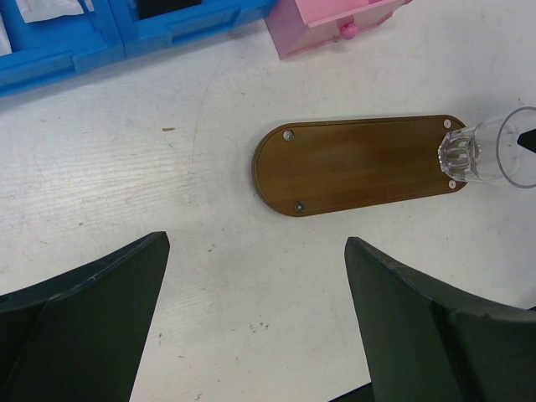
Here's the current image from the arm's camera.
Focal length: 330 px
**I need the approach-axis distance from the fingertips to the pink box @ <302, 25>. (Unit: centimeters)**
24.8 cm

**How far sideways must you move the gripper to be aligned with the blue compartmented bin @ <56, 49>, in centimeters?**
16.1 cm to the left

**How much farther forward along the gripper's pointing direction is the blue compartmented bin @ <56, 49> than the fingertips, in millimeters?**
170 mm

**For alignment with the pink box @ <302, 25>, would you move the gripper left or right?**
right

